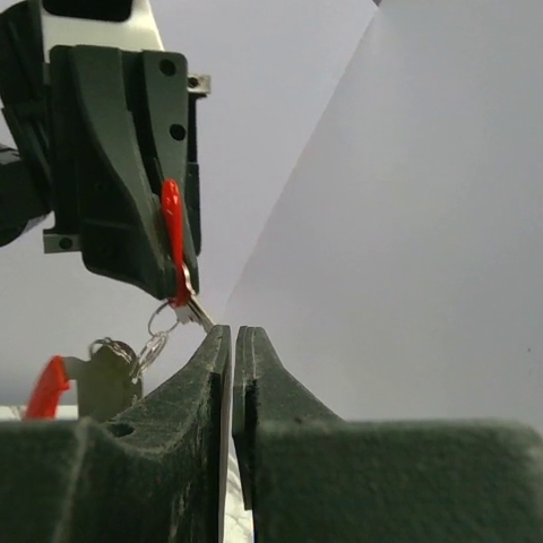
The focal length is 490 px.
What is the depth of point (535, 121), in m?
0.698
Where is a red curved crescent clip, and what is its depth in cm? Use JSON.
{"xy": [171, 208], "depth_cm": 17.5}
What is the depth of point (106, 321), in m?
0.921
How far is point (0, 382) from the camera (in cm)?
83.3
